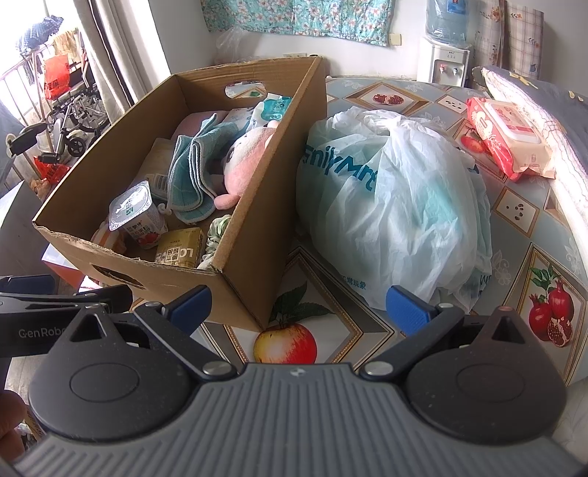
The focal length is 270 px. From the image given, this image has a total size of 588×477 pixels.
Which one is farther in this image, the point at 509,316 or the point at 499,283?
the point at 499,283

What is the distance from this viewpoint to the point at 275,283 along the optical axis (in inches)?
10.09

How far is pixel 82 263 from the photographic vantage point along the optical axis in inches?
9.56

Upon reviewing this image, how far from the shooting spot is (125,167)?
36.2 centimetres

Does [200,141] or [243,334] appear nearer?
[243,334]

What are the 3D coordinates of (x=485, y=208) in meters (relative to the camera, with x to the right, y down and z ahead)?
(0.183, -0.015, 0.222)

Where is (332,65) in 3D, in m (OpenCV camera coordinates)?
(0.248, -1.096, 1.666)

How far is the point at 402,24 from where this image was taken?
1319mm

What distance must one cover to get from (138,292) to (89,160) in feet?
0.68

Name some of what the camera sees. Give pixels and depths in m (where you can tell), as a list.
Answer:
- water dispenser (447, 55)
- full white plastic bag (397, 206): 0.201 m

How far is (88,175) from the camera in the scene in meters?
0.29

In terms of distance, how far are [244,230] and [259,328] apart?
103mm

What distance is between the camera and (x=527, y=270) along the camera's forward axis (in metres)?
0.23

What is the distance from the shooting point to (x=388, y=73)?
64.00 inches

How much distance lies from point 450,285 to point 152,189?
377 millimetres

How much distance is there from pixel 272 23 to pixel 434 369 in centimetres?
193.9

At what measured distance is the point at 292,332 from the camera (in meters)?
0.24

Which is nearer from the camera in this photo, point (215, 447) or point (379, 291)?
point (215, 447)
